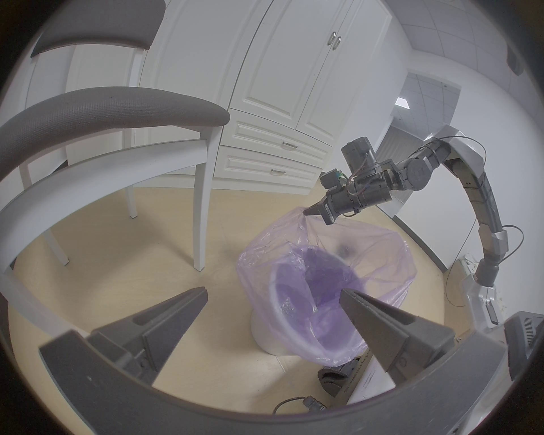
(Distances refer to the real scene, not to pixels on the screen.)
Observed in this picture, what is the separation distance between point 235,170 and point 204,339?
2.534 ft

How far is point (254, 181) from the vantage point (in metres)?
0.915

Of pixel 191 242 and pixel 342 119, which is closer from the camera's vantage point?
pixel 191 242

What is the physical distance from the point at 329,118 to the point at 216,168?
771 mm

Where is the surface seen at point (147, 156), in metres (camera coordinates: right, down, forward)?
(-0.138, -0.068, 0.126)

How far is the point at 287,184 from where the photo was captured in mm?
1049

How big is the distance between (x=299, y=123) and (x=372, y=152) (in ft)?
2.272

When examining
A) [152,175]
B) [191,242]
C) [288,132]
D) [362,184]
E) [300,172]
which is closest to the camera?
[152,175]

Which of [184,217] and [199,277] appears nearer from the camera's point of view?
[199,277]

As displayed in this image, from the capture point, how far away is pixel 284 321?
174 mm

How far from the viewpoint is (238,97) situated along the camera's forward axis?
0.539 metres

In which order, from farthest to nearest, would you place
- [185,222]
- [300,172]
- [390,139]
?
[390,139] → [300,172] → [185,222]

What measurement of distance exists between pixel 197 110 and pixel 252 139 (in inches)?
25.11

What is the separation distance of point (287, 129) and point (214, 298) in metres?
0.859

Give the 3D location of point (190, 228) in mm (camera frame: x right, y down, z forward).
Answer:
(-326, 42, 541)

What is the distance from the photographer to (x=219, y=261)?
48.0 cm

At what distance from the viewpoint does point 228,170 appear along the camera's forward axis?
2.556 feet

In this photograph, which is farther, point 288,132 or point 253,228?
point 288,132

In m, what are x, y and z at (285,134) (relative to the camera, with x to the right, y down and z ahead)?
(0.076, -0.474, 0.765)

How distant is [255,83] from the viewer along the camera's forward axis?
520mm

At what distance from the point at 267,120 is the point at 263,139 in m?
0.103

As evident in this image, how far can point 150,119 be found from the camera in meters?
0.091

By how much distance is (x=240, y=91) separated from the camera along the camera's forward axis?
52.2 centimetres
